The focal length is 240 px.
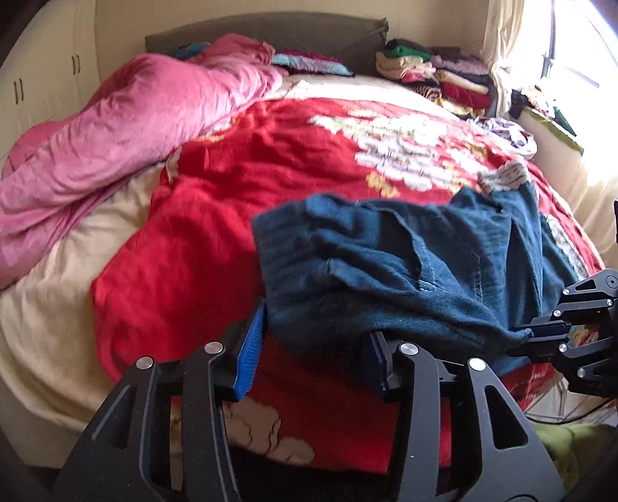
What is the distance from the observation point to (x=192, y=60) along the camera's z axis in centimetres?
104.1

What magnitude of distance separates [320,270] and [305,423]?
94mm

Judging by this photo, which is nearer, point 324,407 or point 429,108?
point 324,407

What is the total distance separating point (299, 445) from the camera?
0.341ft

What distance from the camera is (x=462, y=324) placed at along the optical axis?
0.09 m

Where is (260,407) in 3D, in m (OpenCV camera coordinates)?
(-0.029, 0.098, 0.119)

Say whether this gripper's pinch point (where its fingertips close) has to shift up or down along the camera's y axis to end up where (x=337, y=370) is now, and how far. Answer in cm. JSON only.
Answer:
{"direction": "down", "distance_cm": 4.6}

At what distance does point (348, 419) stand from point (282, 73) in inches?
66.05

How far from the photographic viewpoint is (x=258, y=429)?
10.9 centimetres

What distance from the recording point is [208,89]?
1.234ft

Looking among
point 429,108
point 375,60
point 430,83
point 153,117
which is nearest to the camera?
point 153,117

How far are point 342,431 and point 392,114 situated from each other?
27.08 inches

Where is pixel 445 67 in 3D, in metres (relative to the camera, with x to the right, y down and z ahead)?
(1.057, -1.377, 1.212)

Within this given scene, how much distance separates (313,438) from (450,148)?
53.0cm

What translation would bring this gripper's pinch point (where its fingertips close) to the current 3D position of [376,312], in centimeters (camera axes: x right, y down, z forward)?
(3.1, -0.5, -2.8)

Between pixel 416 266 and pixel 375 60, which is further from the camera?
pixel 375 60

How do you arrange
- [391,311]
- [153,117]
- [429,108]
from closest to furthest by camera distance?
[391,311]
[153,117]
[429,108]

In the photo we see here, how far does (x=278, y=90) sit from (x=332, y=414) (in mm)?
1047

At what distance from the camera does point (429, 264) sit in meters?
0.12

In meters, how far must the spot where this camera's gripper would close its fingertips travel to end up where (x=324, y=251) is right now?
0.03

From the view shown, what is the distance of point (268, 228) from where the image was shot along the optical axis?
0.15 m

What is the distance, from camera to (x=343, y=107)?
1.840 ft

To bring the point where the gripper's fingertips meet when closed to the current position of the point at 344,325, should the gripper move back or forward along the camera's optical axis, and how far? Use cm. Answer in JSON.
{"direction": "back", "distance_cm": 2.5}

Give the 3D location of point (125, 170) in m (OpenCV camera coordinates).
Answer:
(-0.284, -0.118, 0.276)

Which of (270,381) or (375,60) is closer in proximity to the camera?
(270,381)

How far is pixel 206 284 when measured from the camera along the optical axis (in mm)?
180

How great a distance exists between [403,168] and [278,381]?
314mm
